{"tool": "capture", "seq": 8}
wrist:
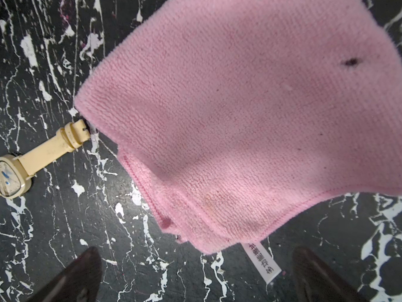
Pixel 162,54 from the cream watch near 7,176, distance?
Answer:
170 millimeters
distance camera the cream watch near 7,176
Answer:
166 millimeters
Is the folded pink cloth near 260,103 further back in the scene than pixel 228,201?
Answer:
no
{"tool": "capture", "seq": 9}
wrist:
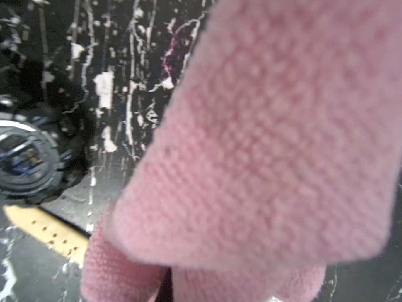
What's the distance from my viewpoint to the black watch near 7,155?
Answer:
102 millimeters
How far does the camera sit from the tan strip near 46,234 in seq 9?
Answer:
116 millimeters
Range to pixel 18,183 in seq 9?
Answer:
106 millimeters
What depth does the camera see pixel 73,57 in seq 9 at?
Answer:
111 millimeters
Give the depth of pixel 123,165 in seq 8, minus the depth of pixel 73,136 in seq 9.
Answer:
43 millimeters
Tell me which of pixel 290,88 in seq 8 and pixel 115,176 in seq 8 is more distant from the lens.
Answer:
pixel 115,176 in seq 8
